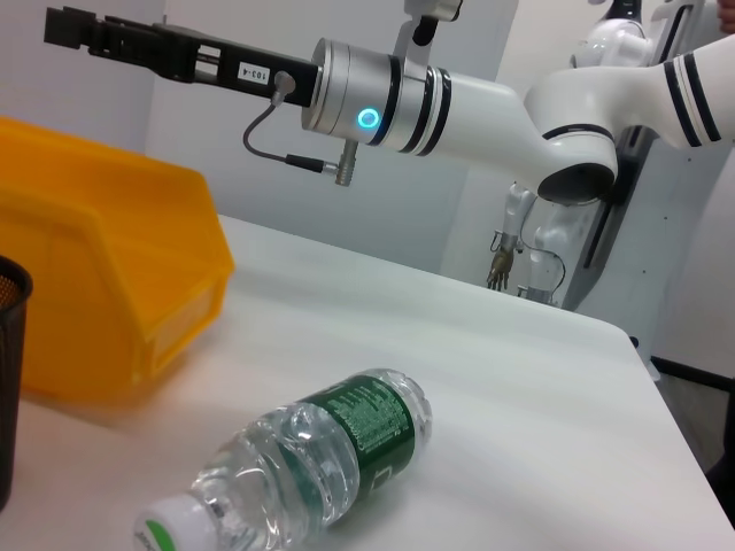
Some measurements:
the surface at [370, 320] camera range (inches) = 24.7
the surface at [498, 56] distance from lens (inches) = 32.9
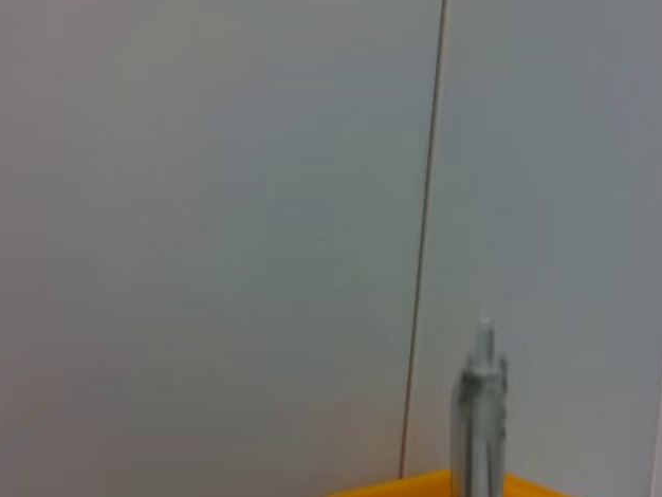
the pale grey wall located at [208, 207] camera range (inches) = 12.9
the surface at [253, 255] distance from lens (inches) = 13.6
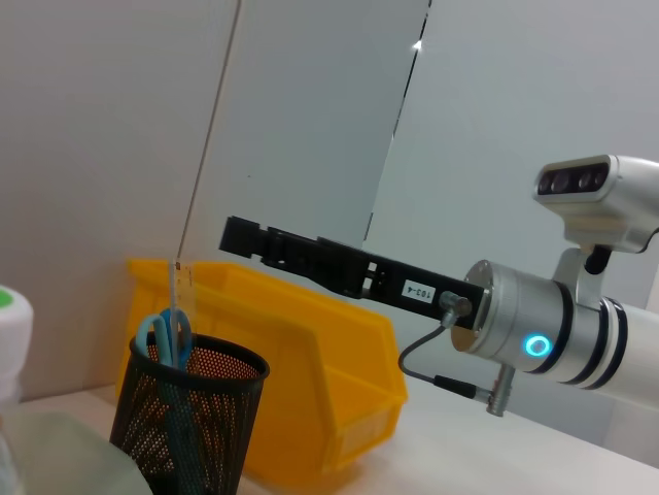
the surface at [586, 474] camera range (inches) = 25.7
the surface at [620, 310] distance from lens (inches) = 15.7
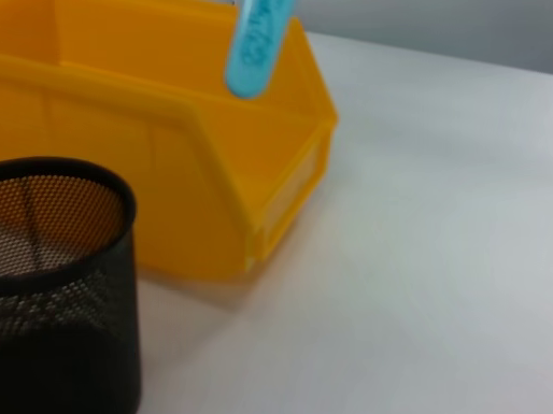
the surface at [338, 393] camera range (inches) = 12.5
the pen holder located at [30, 300] distance from lens (inches) = 8.7
